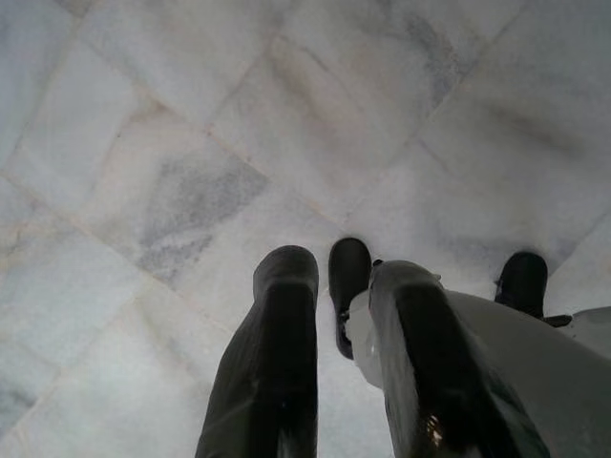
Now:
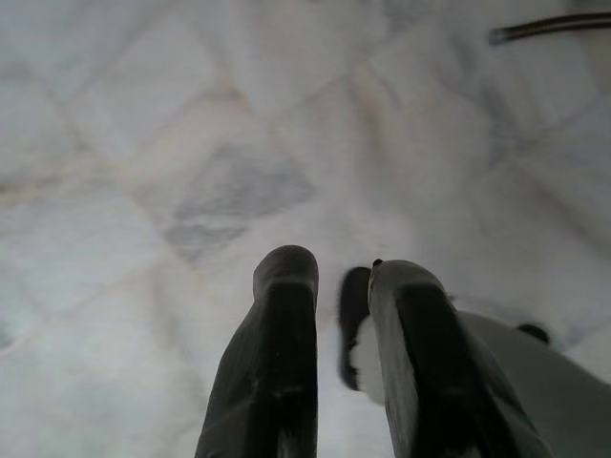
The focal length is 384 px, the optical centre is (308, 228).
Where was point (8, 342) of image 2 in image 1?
[31, 402]
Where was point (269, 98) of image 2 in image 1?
[195, 101]
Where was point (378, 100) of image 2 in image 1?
[303, 69]
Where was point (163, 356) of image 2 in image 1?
[173, 376]
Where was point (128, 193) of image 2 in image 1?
[92, 235]
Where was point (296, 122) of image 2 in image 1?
[228, 117]
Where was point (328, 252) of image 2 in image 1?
[297, 235]
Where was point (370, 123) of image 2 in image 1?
[302, 95]
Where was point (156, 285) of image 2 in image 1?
[145, 313]
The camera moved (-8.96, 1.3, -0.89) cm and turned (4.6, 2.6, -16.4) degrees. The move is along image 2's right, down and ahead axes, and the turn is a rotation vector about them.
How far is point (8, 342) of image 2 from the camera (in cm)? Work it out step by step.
Same point in image 1: (31, 402)
Lens distortion: small
Corrected for the turn = (31, 402) rotated by (-4.6, -2.6, 16.4) degrees = (-52, 352)
Shift in x = -52 - 8 = -60 px
Pixels from centre = -52 - 308 = -360 px
Depth = (focal length * move right - pixels from centre * move ahead) / shift = (384 * (-8.96) - (-360) * (-0.89)) / (-60) = (-3440.64 - 320.4) / (-60) = -3761.04 / (-60) = 62.7 cm
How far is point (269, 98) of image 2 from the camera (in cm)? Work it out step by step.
Same point in image 1: (195, 101)
Lens distortion: small
Corrected for the turn = (195, 101) rotated by (-4.6, -2.6, 16.4) degrees = (215, 104)
Shift in x = 215 - 269 = -54 px
Pixels from centre = 215 - 308 = -93 px
Depth = (focal length * move right - pixels from centre * move ahead) / shift = (384 * (-8.96) - (-93) * (-0.89)) / (-54) = (-3440.64 - 82.77) / (-54) = -3523.41 / (-54) = 65.2 cm
